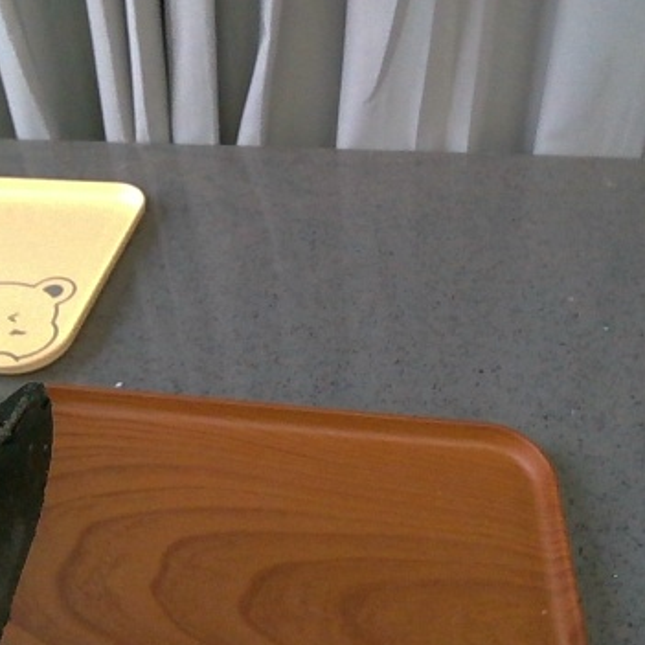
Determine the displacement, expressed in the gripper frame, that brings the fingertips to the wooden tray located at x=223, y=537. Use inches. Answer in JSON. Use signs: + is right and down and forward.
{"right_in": -1.7, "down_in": 9.1, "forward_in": 6.3}
